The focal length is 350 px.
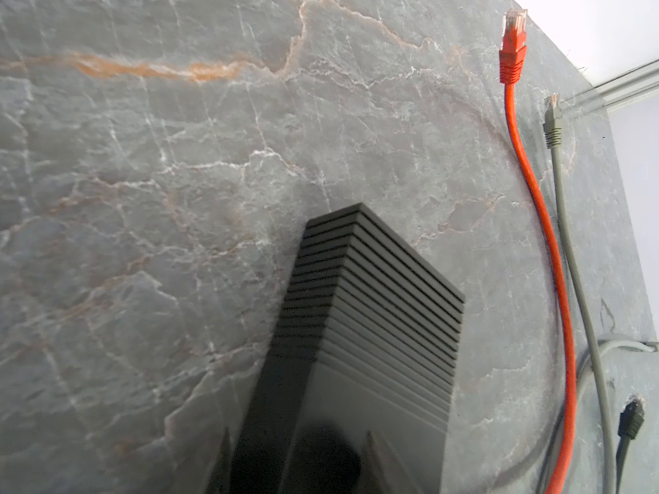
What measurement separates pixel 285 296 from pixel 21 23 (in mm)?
101

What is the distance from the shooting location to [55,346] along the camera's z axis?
2.97 inches

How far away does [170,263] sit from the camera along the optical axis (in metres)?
0.10

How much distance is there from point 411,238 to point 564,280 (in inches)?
7.63

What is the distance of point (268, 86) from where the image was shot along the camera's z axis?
0.13m

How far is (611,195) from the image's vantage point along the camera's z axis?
20.12 inches

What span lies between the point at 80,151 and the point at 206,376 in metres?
0.07

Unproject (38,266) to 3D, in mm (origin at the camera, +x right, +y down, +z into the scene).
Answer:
(-69, 4, 76)

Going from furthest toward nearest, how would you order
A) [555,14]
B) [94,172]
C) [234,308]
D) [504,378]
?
[555,14] → [504,378] → [234,308] → [94,172]

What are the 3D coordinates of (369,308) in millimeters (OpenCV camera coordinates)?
(12, 18, 112)

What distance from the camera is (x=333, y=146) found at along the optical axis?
154 mm

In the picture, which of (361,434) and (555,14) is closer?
(361,434)

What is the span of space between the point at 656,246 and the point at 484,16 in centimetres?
47.1

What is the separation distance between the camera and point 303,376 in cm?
9.5

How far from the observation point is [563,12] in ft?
1.44

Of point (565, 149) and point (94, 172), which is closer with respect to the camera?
point (94, 172)

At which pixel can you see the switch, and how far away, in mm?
(378, 293), 116 mm

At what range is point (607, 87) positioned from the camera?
630 mm
